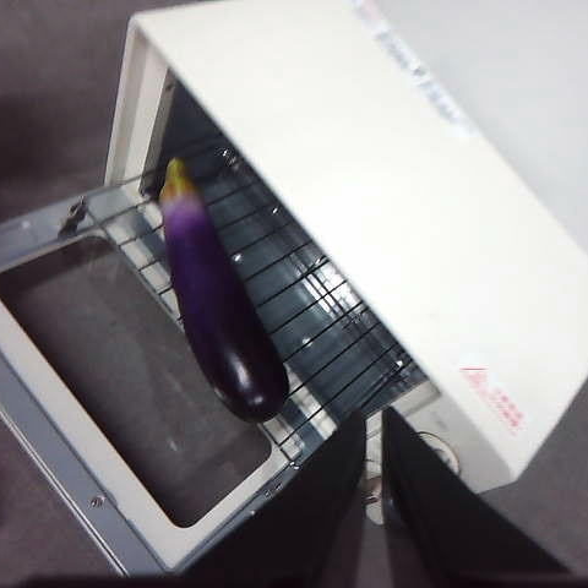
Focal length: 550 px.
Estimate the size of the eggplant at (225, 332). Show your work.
Actual size ≈ 17.1 cm
Edge pixels: (163, 206), (268, 419)
Size in the image = √((268 − 163)² + (419 − 206)²) = 237 px
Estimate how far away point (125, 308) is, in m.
0.458
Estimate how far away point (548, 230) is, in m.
0.434
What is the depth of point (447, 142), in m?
0.427
